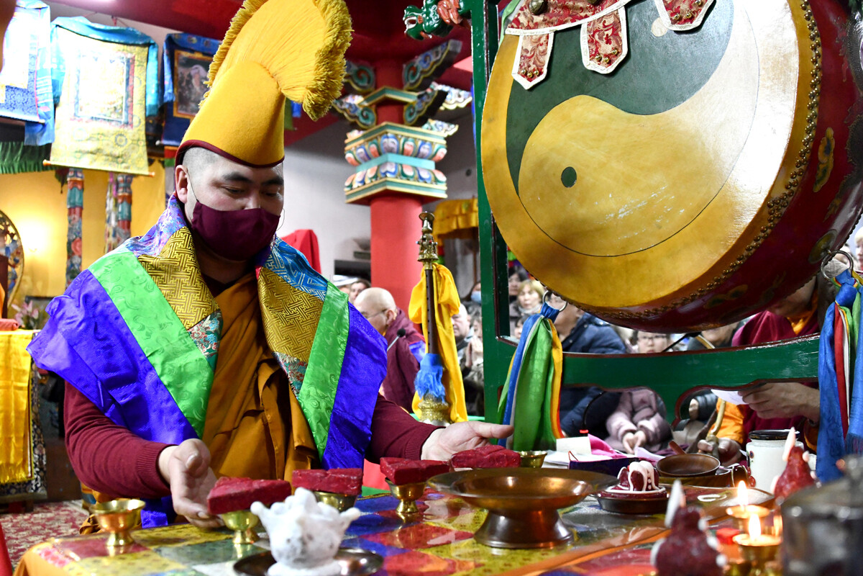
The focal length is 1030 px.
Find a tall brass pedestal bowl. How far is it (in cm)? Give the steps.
Position in the image: (522, 502)
Opposite edges: (428, 484), (613, 484)
Span in the image = 613 - 428 = 185 px
Real span: about 25.4 cm
Distance from the camera = focal length * real span / span in the image = 1030 * 25.4 / 185 = 141.4 cm
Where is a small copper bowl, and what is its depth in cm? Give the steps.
Position in the image: (687, 466)
Opposite edges: (656, 466), (718, 464)
Span in the image = sqrt((718 - 656)^2 + (466 - 464)^2) = 62 px
Real span: about 11.4 cm
Distance from the camera = focal length * real span / span in the image = 1030 * 11.4 / 62 = 189.4 cm
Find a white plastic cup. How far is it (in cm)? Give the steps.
Position in the image: (766, 456)
Opposite edges: (761, 489), (771, 430)
Span in the image = sqrt((771 - 761)^2 + (489 - 430)^2) = 60 px
Real span: about 10.4 cm
Distance from the camera = focal length * real span / span in the image = 1030 * 10.4 / 60 = 178.5 cm
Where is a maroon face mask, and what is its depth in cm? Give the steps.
Position in the image: (234, 230)
Opposite edges: (190, 225), (273, 235)
Span in the image = sqrt((273 - 190)^2 + (235 - 225)^2) = 84 px
Real span: about 16.1 cm
Distance from the camera = focal length * real span / span in the image = 1030 * 16.1 / 84 = 197.4 cm
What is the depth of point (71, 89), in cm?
581.6
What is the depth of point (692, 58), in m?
1.824
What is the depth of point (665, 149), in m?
1.845
